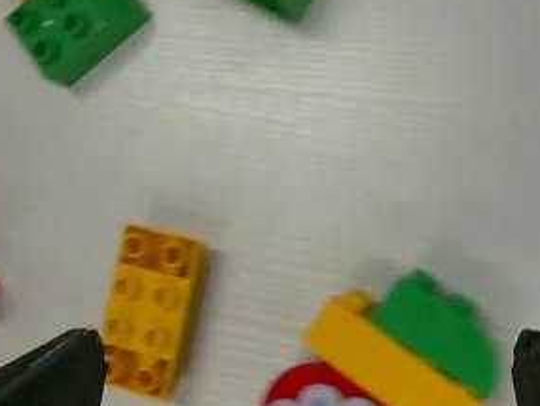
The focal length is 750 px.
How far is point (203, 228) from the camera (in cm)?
29.8
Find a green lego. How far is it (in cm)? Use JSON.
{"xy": [86, 10], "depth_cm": 28.9}
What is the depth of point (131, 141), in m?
0.30
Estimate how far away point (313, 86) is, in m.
0.29
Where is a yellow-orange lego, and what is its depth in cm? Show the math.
Pixel: (156, 279)
Edges: (132, 390), (168, 231)
Apparent span = sqrt((168 - 132)**2 + (390 - 231)**2) = 163 px
True span ~ 6.1 cm
Distance = focal length * true span / apparent span = 750 * 6.1 / 163 = 28.1 cm
